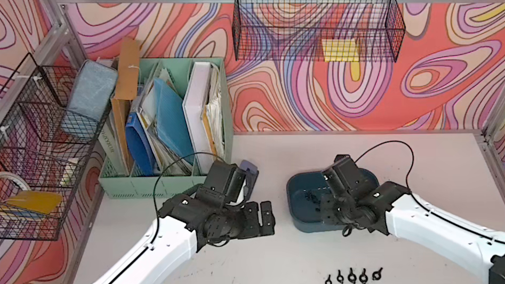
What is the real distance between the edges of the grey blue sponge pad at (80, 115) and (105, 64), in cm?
11.9
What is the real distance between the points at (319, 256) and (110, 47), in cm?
76.6
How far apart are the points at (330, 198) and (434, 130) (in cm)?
63.7
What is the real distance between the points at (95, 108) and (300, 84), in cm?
55.7
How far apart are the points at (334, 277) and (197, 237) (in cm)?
46.5
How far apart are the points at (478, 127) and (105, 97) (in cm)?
109.8
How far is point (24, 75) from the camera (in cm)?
81.1
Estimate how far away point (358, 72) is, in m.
1.108
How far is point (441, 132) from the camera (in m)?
1.275
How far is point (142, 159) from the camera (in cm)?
102.3
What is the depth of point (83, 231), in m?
1.057
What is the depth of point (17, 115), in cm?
76.3
